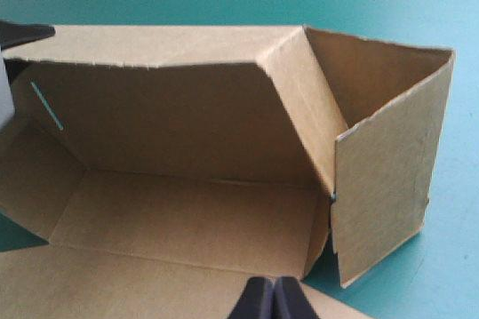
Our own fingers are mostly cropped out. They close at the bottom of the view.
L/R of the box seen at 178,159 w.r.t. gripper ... left
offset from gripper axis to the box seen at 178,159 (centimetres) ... left 9.1, then down 5.1
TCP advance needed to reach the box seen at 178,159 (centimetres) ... 31.8
